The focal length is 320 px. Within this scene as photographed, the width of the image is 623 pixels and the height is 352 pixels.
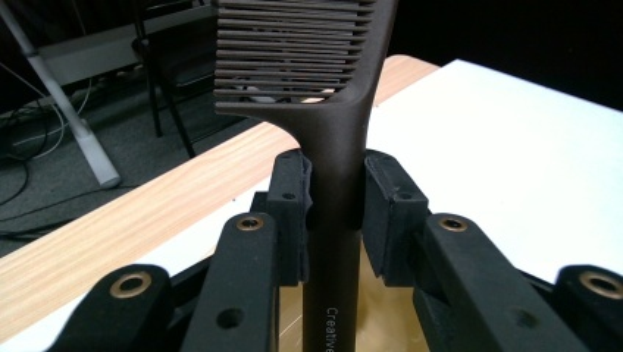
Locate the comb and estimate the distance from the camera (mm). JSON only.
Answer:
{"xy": [334, 147], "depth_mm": 97}

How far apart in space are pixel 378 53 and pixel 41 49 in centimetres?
151.0

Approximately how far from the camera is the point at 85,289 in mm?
243

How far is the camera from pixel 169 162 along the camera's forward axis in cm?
126.4

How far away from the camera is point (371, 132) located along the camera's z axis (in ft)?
1.137

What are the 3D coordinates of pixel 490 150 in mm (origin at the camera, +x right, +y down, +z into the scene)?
(183, -27, 326)

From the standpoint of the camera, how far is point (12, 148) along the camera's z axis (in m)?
1.319

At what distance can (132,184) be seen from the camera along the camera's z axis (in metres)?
1.181

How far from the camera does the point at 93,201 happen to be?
3.722 ft

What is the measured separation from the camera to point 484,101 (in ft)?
1.274

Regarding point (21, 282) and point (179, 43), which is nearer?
point (21, 282)

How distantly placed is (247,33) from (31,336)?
0.239m

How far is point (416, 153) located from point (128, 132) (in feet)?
4.677

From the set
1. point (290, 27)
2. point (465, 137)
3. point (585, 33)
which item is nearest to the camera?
point (290, 27)

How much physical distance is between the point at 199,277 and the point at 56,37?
180.3cm

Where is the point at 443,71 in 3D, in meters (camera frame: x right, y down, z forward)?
(0.184, -0.147, 0.444)

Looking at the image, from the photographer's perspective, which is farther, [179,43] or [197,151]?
[197,151]

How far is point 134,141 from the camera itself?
1.358 meters
